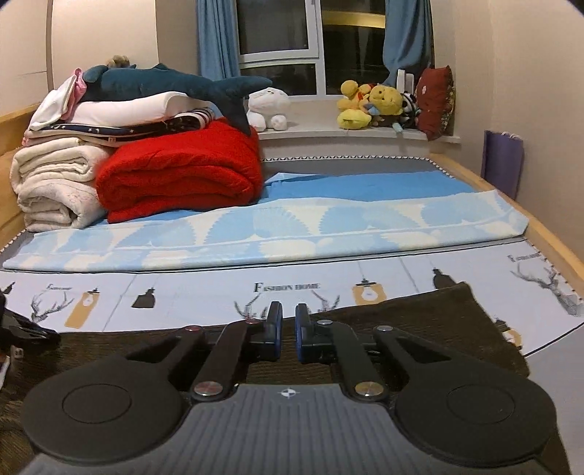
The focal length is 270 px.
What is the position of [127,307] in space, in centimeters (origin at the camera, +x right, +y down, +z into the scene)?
(-32.7, 13.0, 48.1)

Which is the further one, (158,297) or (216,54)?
(216,54)

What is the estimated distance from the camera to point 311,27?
1557 mm

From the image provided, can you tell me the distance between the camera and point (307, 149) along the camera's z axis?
1.230m

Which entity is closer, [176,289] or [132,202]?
[176,289]

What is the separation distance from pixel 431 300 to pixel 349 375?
454 millimetres

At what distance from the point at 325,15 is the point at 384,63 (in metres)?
0.642

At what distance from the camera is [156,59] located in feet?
3.216

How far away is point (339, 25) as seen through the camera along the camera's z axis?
1544 mm

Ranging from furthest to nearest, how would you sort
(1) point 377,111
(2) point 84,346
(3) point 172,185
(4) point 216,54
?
1. (4) point 216,54
2. (1) point 377,111
3. (3) point 172,185
4. (2) point 84,346

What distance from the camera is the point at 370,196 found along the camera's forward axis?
848 millimetres

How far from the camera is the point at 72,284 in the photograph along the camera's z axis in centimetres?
54.5

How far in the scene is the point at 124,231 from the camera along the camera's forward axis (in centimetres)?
76.4

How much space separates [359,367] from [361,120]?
1.292m

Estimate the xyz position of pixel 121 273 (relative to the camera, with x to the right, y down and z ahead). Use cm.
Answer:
(-40.8, 7.2, 58.1)

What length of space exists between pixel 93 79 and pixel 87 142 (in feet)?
0.931

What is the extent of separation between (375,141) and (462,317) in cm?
102.0

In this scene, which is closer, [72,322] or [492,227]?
[72,322]

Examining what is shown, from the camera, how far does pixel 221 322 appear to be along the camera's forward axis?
0.449 m

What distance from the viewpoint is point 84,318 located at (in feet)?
1.472

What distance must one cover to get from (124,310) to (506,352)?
0.703 m

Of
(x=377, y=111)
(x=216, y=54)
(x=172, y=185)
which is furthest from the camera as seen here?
(x=216, y=54)

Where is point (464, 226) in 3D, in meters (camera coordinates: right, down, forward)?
(0.493, -0.050, 0.643)
